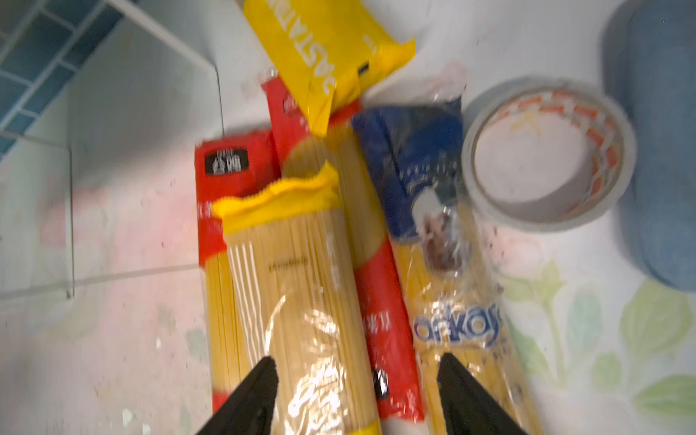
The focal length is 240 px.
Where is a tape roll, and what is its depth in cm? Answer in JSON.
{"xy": [542, 221], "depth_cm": 15.7}
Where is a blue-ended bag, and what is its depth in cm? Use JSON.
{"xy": [414, 158], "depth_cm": 16.5}
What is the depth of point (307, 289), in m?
0.15
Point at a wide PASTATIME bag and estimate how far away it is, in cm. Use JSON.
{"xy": [298, 271], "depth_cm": 15.3}
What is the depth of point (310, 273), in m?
0.15
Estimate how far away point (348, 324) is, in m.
0.15
